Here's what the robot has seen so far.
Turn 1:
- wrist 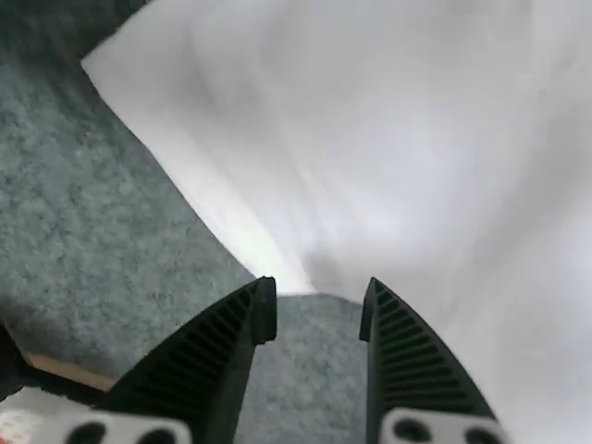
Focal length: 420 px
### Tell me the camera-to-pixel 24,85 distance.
142 millimetres

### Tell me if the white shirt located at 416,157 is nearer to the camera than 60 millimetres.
nope

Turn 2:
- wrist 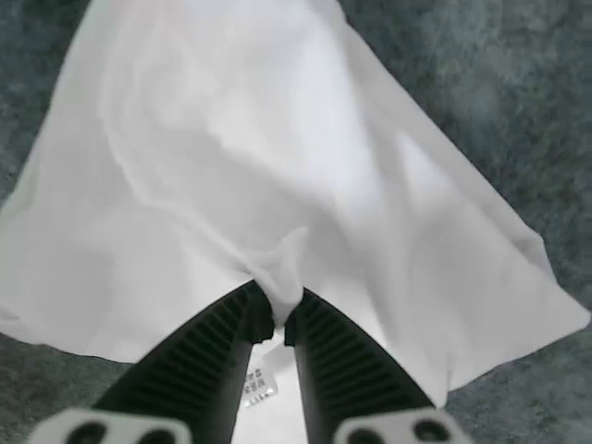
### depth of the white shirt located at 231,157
140 millimetres

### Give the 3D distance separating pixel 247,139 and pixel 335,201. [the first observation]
40 millimetres

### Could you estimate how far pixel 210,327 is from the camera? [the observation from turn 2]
104 millimetres

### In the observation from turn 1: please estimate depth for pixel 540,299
174 millimetres

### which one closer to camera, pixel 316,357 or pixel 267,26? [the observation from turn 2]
pixel 316,357

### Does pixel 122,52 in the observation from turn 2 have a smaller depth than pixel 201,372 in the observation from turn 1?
nope

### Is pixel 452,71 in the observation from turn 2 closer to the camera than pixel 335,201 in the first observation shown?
yep

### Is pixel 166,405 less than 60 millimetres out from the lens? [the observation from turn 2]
nope

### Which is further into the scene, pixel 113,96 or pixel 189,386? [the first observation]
pixel 113,96

